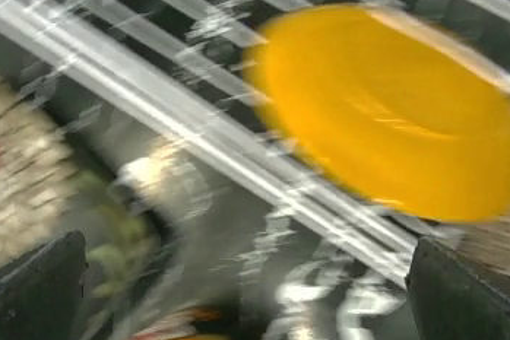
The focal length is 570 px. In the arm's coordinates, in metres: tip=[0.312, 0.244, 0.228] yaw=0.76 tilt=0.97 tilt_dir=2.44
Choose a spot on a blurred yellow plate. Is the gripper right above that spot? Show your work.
Blurred yellow plate: pixel (389, 110)
Going straight down, the gripper lands at: (301, 237)
Gap right in the picture: about 0.048 m
Gap up in the picture: about 0.059 m
Picture right, in the arm's axes = (cos(yaw), sin(yaw)) = (cos(0.76), sin(0.76)) = (0.725, 0.689)
Picture up, in the arm's axes = (-sin(yaw), cos(yaw)) = (-0.689, 0.725)
Move = gap right * picture right + gap up * picture up = 0.048 * (0.725, 0.689) + 0.059 * (-0.689, 0.725) = (-0.006, 0.076) m
New position = tip + move = (0.312, 0.244) + (-0.006, 0.076) = (0.306, 0.320) m
Distance to move = sqrt((-0.006)^2 + 0.076^2) = 0.076 m
Lined up (within 0.02 m)? 0.076 >= 0.02, so no
